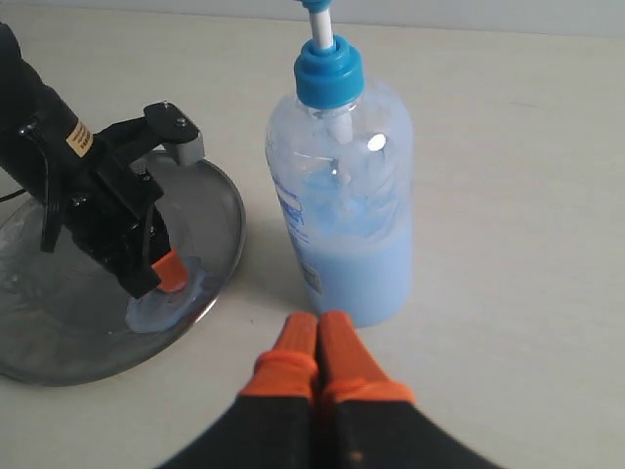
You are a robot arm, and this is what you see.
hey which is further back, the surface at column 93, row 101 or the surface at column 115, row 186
The surface at column 93, row 101 is deeper.

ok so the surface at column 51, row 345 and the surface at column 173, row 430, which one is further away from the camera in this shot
The surface at column 51, row 345 sits farther back.

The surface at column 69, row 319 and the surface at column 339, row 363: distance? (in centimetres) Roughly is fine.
Just about 41 cm.

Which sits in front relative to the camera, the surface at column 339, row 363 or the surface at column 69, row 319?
The closer one is the surface at column 339, row 363.

